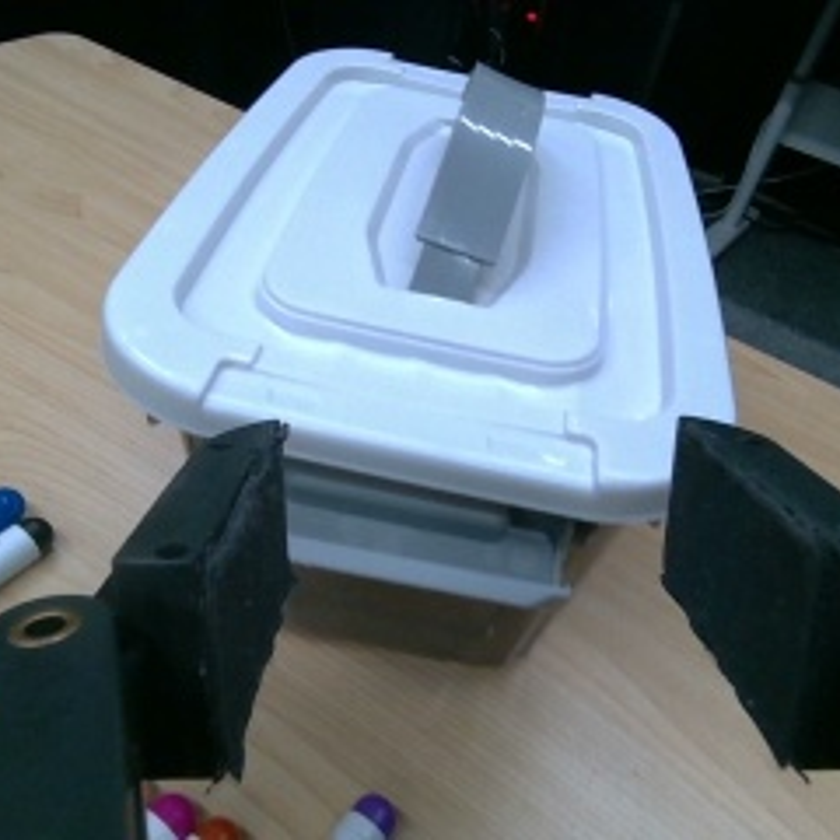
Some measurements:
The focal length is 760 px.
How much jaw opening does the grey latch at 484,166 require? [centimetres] 2.4
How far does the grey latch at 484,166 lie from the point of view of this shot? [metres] 0.226
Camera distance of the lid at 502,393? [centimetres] 20.6
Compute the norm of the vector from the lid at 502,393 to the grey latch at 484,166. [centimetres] 7.1
